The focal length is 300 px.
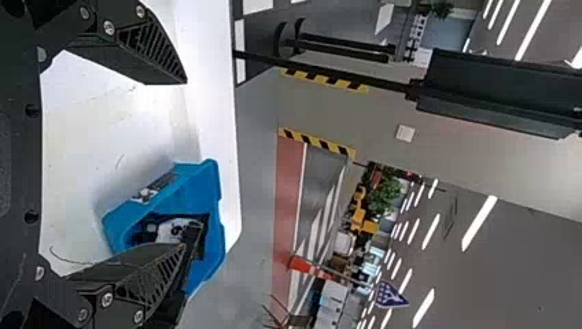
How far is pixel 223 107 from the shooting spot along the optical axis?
0.679m

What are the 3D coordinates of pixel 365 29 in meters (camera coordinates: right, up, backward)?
(1.333, 2.405, -5.296)

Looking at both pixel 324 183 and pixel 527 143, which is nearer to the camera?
pixel 527 143

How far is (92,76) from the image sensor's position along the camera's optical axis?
15.41 inches

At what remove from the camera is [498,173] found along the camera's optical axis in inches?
89.05

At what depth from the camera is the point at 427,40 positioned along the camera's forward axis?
11.313m

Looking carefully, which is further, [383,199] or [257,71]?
[383,199]

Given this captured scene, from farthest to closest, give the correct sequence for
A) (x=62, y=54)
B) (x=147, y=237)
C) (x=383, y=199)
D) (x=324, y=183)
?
1. (x=383, y=199)
2. (x=324, y=183)
3. (x=147, y=237)
4. (x=62, y=54)

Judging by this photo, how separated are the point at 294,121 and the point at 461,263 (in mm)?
3921

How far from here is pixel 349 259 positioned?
361.72 inches

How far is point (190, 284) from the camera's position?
670mm

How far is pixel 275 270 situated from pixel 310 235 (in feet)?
5.641

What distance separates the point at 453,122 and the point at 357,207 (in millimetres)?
8300

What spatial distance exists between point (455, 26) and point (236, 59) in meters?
11.724

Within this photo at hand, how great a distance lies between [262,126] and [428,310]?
504.6 centimetres

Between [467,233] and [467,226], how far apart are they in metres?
0.149

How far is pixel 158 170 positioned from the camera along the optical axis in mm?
553

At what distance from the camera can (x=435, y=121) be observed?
2.277m

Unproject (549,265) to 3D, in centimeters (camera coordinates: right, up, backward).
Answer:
(243.9, -96.5, -278.0)

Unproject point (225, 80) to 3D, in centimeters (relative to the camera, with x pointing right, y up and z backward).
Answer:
(-14.6, 18.5, -66.0)

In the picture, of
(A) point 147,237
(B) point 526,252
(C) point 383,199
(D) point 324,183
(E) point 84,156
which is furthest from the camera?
(C) point 383,199

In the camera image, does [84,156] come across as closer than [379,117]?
Yes

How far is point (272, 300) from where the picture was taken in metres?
4.908
